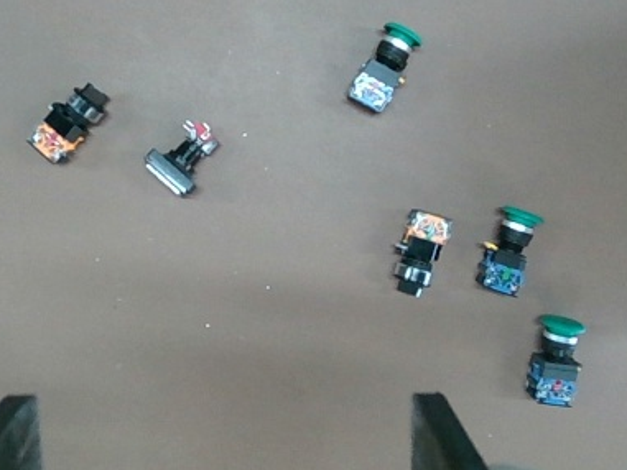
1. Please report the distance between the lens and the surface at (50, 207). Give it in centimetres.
about 58.4 cm
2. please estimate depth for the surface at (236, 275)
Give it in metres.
about 0.604 m
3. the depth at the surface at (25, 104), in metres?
about 0.572 m
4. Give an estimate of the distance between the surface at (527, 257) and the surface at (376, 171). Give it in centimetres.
about 16.6 cm
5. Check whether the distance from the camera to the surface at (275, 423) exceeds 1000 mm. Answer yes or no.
no
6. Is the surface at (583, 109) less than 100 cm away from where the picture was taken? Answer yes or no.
yes
